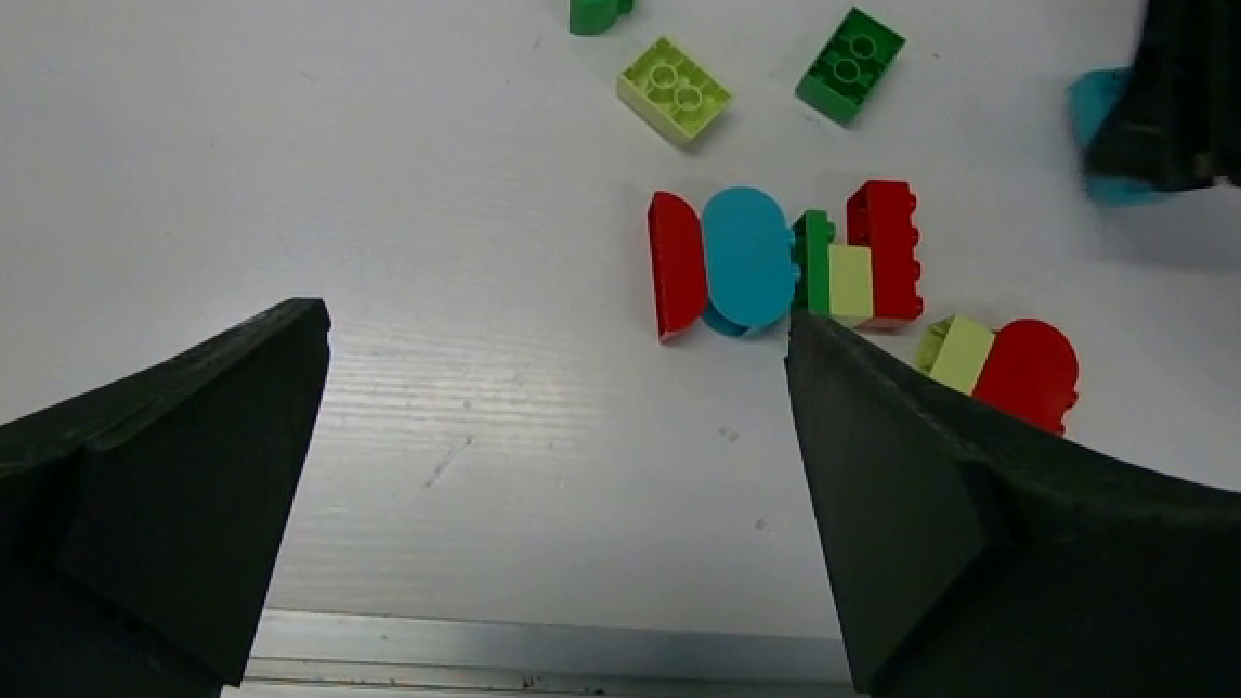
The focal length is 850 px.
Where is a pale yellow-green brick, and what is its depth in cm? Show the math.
Pixel: (956, 347)
Edge pixels: (923, 336), (984, 364)
Size in the image = sqrt((984 - 923)^2 + (364 - 336)^2) = 67 px
Real size ≈ 2.9 cm
Depth = focal length * real size / size in the image = 850 * 2.9 / 67 = 36.8 cm
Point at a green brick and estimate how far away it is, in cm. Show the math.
Pixel: (858, 55)
Edge pixels: (821, 110), (879, 22)
Size in the image = sqrt((879 - 821)^2 + (110 - 22)^2) = 105 px
Real size ≈ 5.4 cm
Depth = focal length * real size / size in the image = 850 * 5.4 / 105 = 43.7 cm
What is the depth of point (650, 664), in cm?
35.5
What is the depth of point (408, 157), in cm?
41.2
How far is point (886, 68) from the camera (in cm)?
40.6
